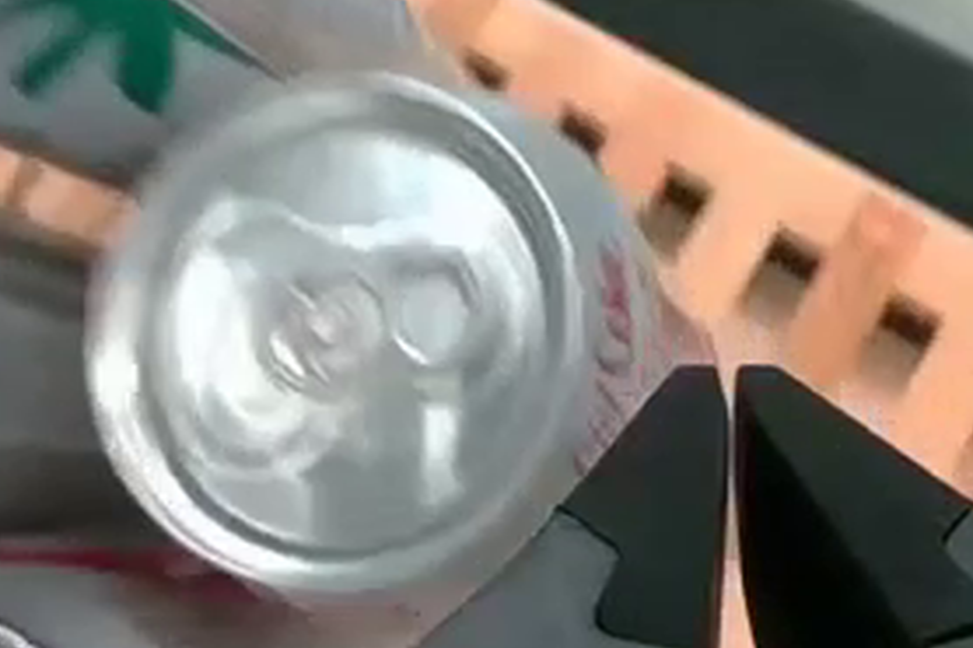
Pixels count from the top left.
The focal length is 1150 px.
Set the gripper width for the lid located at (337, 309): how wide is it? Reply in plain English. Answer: Maybe 5.0 cm.
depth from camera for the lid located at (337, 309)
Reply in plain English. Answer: 11.5 cm or so.
